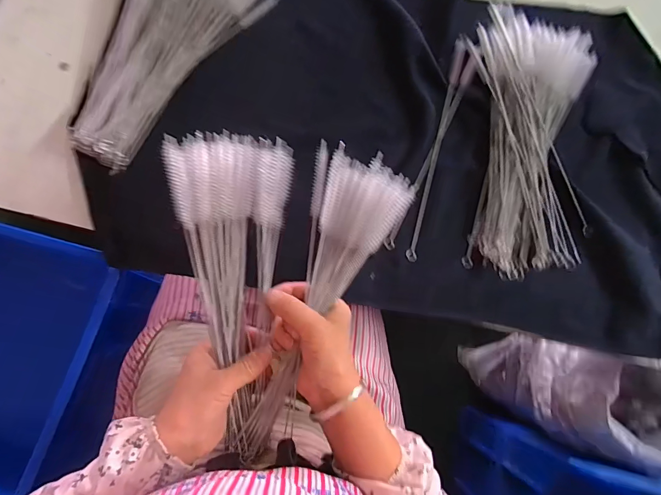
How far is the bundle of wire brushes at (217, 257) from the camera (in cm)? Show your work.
Edge pixels: (176, 138), (246, 457)
Real size across the line of sight ≈ 30.3 cm
Size in the image = sqrt((246 - 176)^2 + (457 - 138)^2) = 327 px
Focal length ≈ 370 px
Depth = focal length * real size / size in the image = 370 * 30.3 / 327 = 34.3 cm
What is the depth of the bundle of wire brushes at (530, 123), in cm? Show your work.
Edge pixels: (509, 5), (509, 280)
Real size across the line of sight ≈ 34.4 cm
Size in the image = 280 - 5 = 275 px
Depth = focal length * real size / size in the image = 370 * 34.4 / 275 = 46.3 cm
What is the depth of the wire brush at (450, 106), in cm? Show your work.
Edge pixels: (467, 46), (407, 258)
Real size across the line of sight ≈ 27.8 cm
Size in the image = sqrt((467 - 407)^2 + (258 - 46)^2) = 220 px
Depth = focal length * real size / size in the image = 370 * 27.8 / 220 = 46.8 cm
